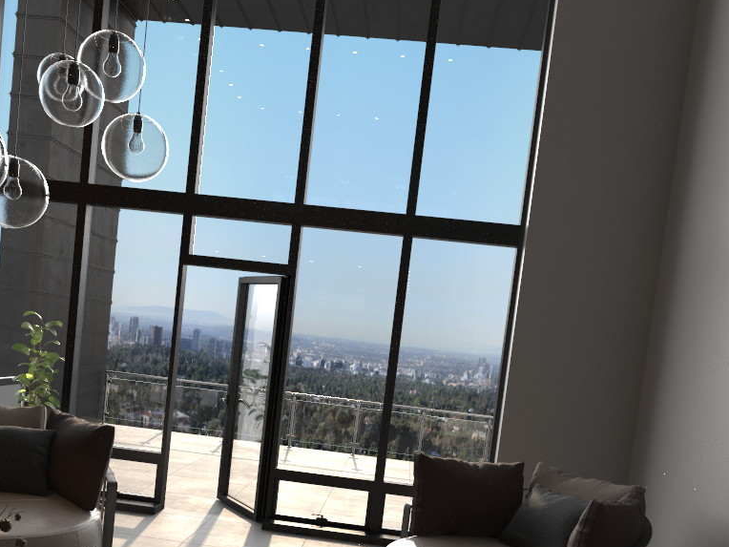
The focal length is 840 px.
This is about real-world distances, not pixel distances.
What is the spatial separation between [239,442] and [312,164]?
2373mm

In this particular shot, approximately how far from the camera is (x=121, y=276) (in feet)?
21.9

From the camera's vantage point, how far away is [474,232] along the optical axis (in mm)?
6464

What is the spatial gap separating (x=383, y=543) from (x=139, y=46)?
4302 mm

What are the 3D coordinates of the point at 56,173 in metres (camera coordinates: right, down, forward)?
(-2.46, -0.80, 6.78)

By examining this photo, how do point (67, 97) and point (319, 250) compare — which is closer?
point (67, 97)

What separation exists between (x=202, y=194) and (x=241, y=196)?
313mm

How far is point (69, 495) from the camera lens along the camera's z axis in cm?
464

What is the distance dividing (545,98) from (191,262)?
2.88m

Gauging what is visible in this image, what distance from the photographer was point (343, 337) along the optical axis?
6.55 metres

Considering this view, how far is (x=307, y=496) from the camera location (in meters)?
6.43

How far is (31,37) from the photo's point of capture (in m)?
6.88

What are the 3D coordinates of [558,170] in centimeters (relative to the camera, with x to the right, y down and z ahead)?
(139, -72, 631)

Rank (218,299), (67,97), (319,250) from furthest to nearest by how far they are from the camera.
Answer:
(218,299) > (319,250) > (67,97)

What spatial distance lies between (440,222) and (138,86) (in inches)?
152

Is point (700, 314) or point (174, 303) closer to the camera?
point (700, 314)

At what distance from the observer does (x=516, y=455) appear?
614 centimetres

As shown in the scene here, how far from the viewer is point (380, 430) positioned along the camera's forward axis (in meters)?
6.37

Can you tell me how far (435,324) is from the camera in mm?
6524

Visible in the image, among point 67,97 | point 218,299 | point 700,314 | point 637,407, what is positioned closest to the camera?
point 67,97

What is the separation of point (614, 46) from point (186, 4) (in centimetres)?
322

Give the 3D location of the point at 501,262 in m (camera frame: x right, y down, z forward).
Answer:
(1.04, -0.07, 6.54)

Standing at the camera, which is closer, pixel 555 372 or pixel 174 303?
pixel 555 372
